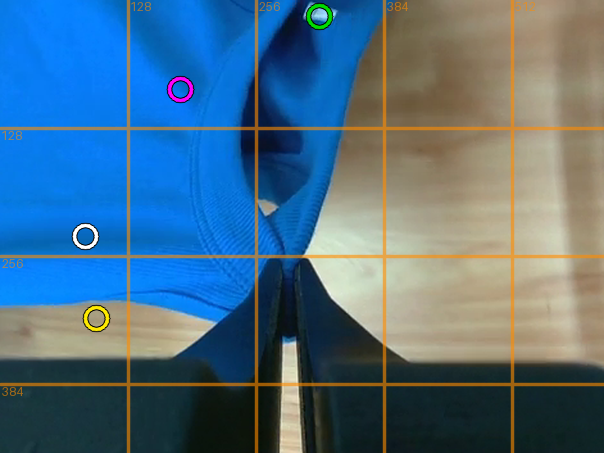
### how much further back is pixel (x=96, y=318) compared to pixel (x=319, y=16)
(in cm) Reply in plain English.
Looks like 15.2 centimetres.

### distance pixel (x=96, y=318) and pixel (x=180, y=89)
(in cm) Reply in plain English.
Roughly 23.0 centimetres.

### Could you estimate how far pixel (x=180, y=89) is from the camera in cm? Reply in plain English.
It's about 35.0 centimetres away.

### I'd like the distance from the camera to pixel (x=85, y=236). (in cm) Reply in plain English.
Pixel (x=85, y=236) sits about 37.2 centimetres away.

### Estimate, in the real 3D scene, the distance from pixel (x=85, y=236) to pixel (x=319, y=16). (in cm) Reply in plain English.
Straight line: 23.4 centimetres.

